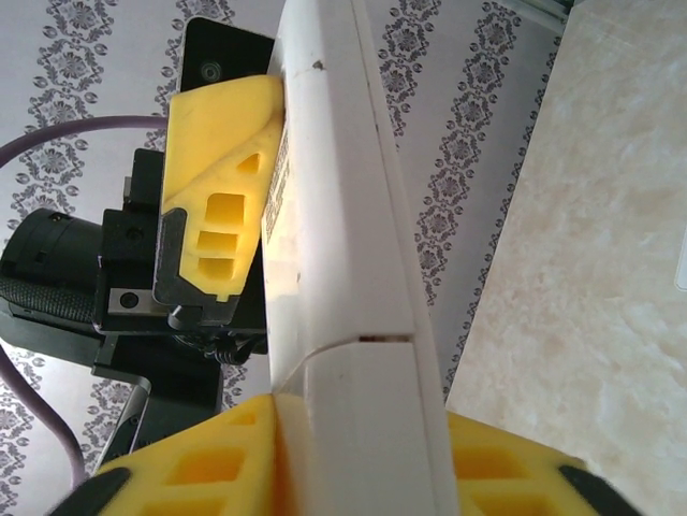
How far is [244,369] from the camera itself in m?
0.630

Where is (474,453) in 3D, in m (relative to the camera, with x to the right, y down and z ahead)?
(0.022, 0.032, 0.070)

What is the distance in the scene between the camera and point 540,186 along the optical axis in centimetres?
56.4

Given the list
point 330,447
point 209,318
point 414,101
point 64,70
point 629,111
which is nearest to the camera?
point 330,447

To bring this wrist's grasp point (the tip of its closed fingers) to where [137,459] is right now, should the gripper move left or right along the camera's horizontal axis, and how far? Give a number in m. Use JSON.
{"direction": "left", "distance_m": 0.033}

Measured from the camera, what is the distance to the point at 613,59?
49.2cm

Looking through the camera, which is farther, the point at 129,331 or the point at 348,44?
the point at 129,331

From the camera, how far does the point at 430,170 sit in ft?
2.149

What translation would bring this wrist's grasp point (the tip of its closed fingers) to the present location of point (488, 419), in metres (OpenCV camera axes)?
(0.190, 0.171, 0.460)

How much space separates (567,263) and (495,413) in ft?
0.690

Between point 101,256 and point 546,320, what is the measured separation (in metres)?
0.485

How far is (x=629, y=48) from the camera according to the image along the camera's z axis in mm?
473

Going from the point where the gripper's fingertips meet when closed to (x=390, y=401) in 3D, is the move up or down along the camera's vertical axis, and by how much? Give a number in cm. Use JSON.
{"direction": "up", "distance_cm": 1.8}

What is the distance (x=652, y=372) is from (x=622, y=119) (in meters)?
0.272

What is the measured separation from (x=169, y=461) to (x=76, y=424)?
66.7 cm

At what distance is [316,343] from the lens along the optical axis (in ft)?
0.191

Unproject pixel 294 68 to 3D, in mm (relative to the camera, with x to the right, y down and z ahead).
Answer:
(-10, -39, 84)

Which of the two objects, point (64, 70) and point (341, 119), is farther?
point (64, 70)

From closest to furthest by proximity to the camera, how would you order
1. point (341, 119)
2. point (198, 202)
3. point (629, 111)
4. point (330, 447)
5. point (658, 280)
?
1. point (330, 447)
2. point (341, 119)
3. point (198, 202)
4. point (658, 280)
5. point (629, 111)

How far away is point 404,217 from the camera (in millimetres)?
64

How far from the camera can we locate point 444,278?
69.3cm

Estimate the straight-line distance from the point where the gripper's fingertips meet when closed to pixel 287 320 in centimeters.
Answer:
3.2

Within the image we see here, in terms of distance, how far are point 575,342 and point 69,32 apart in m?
0.693

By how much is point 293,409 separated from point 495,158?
68.5 cm

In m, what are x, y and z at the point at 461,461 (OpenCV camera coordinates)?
(0.020, 0.033, 0.070)

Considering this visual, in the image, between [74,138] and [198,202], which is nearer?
[198,202]

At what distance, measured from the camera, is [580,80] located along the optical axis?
53.8 cm
